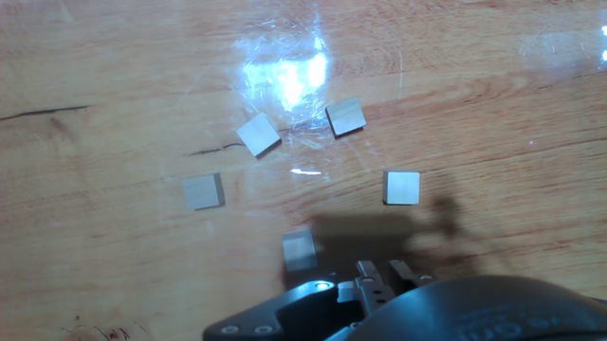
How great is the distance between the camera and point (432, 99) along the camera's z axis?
16.67 inches

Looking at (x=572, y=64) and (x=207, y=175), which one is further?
(x=572, y=64)

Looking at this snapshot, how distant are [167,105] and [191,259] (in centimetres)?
15.4

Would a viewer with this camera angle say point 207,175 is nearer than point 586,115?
Yes

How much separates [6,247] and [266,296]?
262mm

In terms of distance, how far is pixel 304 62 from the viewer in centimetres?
41.8

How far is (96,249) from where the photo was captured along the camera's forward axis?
42.9 centimetres

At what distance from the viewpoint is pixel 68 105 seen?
1.367ft

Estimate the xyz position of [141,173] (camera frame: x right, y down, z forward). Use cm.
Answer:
(-16.5, 0.1, 42.4)

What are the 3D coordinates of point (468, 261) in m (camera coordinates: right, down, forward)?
(0.162, 0.091, 0.439)

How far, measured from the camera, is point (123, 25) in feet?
1.349

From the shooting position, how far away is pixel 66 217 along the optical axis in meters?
0.425

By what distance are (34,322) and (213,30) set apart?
1.126 feet

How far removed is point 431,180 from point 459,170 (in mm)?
30

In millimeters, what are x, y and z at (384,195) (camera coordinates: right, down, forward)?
(73, 23, 416)

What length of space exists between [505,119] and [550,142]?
0.170 ft

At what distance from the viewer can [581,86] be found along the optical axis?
0.426 metres

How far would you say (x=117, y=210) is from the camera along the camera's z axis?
42.6 cm

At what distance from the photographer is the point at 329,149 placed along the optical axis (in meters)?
0.425

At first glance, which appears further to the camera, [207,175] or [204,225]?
[204,225]

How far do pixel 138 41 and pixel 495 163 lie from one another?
369 millimetres
